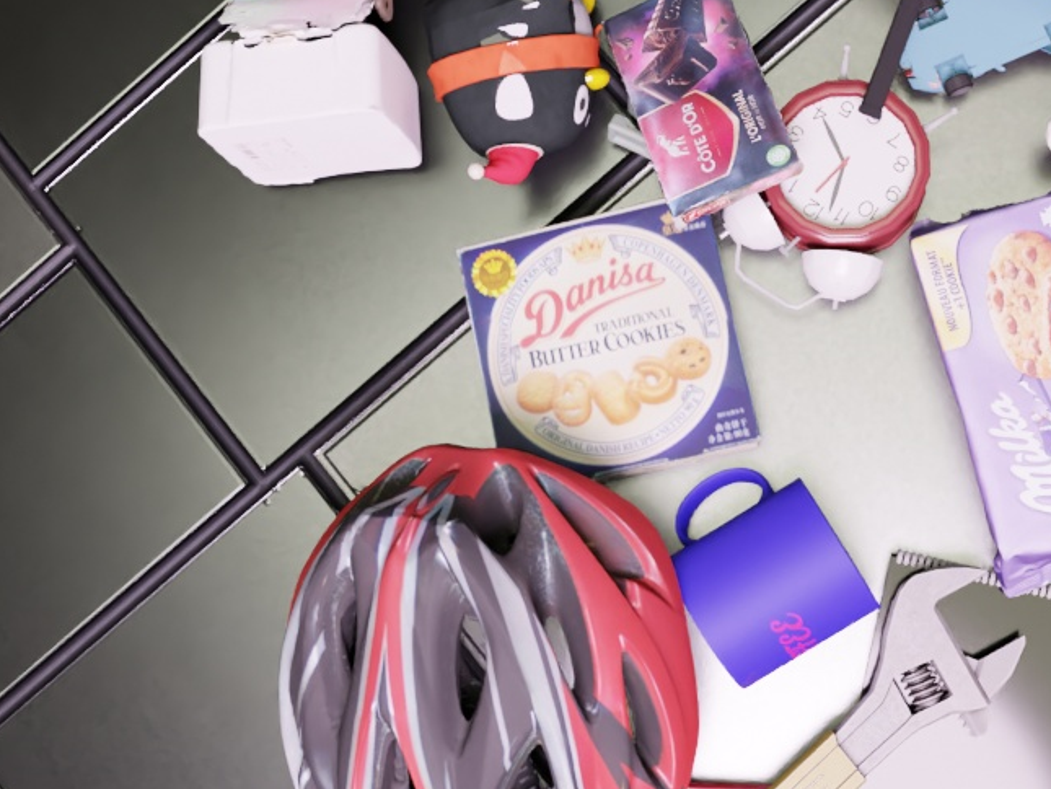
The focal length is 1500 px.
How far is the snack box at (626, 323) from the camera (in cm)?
83.1
